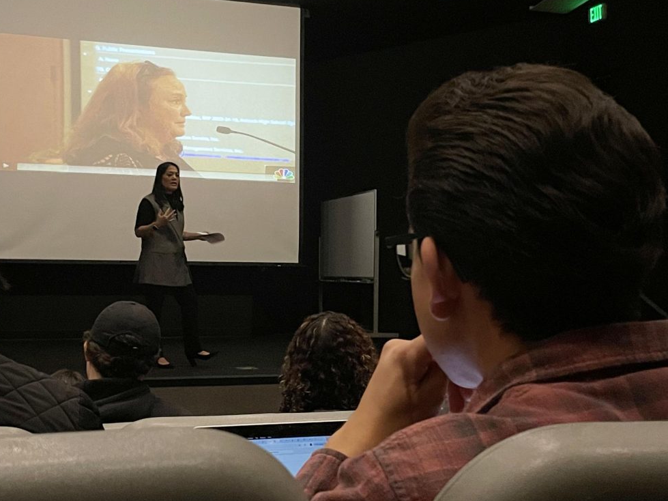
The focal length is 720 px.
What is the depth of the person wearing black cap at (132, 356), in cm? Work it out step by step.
Opposite edges: (129, 300), (129, 422)
Physical size ≈ 33.4 cm
Apparent size = 422 − 300 = 122 px
Distance from the camera = focal length × physical size / apparent size = 720 × 33.4 / 122 = 197.1 cm
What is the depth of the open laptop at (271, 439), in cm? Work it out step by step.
Opposite edges: (197, 426), (343, 421)
Physical size ≈ 21.7 cm
Apparent size = √((343 − 197)² + (426 − 421)²) = 146 px
Distance from the camera = focal length × physical size / apparent size = 720 × 21.7 / 146 = 107.0 cm
